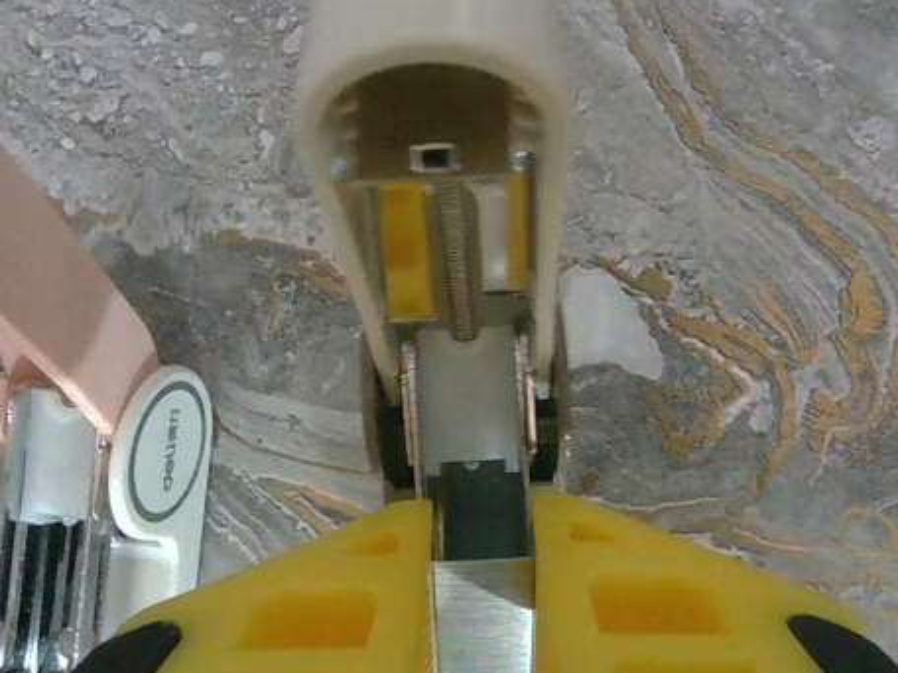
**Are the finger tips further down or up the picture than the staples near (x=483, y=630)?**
up

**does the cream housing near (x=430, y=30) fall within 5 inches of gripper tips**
yes

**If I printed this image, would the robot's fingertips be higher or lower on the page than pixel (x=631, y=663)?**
higher

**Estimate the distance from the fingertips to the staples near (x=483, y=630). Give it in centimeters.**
roughly 1.0 centimeters

